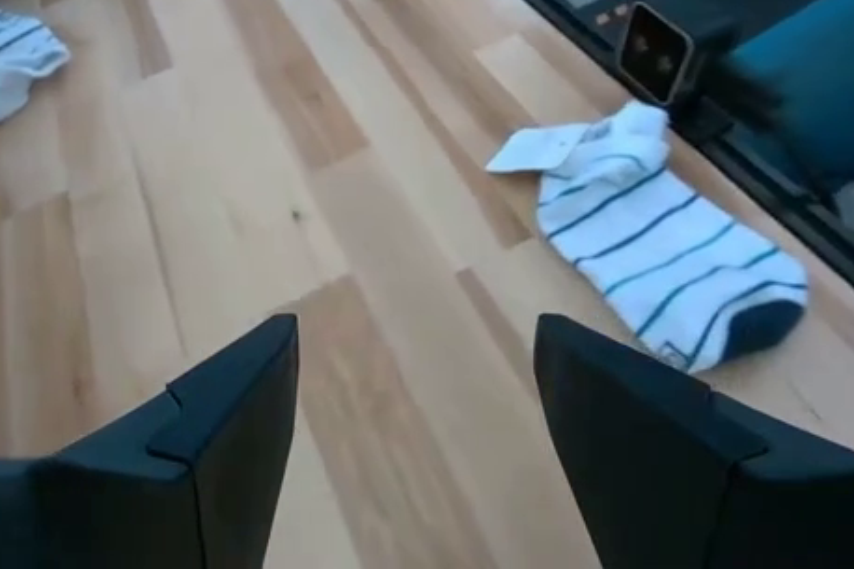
the striped sock at (659, 243) horizontal offset from tool tip (centimetres): 11.7 to the right
forward gap from fingertips along the gripper's pointing direction to the striped sock at (659, 243) (centimetres): 14.9
